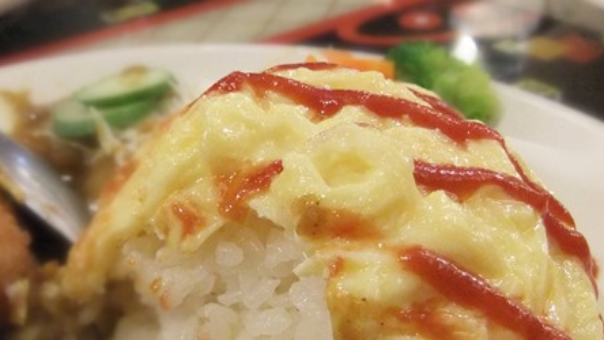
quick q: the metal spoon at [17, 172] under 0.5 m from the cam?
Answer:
yes
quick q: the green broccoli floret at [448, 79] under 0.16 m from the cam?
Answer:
no
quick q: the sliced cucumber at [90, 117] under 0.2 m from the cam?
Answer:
no
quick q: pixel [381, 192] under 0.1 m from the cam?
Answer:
no
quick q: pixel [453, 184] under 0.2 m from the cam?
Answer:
no
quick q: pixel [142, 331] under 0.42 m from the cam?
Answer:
yes
